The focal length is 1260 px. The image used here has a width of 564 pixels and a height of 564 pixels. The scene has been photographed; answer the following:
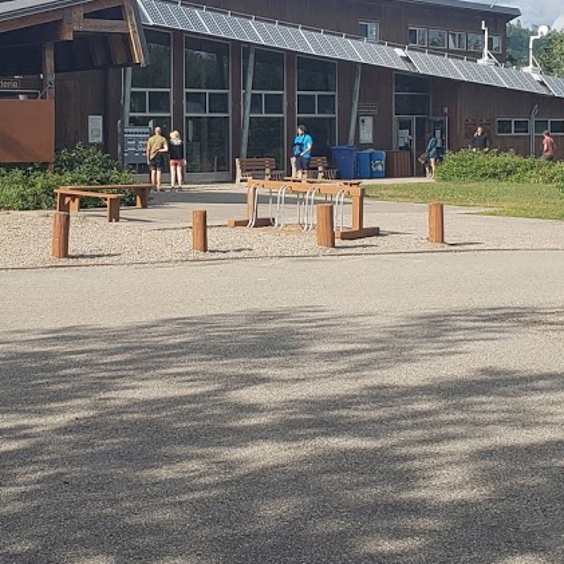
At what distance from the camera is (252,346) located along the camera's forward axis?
1004cm

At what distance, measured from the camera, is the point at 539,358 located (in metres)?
9.62

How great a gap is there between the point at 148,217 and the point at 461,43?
40.4 m

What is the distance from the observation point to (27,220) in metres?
22.5

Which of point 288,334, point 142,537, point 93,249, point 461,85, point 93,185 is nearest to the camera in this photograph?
point 142,537

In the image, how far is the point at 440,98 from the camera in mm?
46824

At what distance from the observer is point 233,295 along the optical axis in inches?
528

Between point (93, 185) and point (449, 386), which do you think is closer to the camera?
point (449, 386)

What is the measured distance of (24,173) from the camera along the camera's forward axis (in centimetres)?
2564

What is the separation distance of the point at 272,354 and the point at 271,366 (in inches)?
19.7

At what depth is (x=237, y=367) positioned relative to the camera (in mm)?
9114

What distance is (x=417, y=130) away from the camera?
46611mm

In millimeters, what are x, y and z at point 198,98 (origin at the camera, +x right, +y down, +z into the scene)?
(-2661, -5892, 40172)

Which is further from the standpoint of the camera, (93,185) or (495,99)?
(495,99)

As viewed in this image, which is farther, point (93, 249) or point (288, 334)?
point (93, 249)

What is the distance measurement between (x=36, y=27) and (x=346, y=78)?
750 inches

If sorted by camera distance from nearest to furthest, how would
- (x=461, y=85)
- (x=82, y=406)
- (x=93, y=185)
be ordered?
(x=82, y=406), (x=93, y=185), (x=461, y=85)

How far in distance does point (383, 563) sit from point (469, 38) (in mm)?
59315

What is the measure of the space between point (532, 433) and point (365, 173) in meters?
36.4

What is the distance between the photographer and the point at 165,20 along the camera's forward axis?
36988 millimetres

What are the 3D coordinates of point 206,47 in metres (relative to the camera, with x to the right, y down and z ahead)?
(-2.41, -7.55, 40.17)

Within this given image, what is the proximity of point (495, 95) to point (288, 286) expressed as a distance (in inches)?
1385

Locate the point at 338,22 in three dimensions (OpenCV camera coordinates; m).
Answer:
(2.45, -11.21, 53.97)
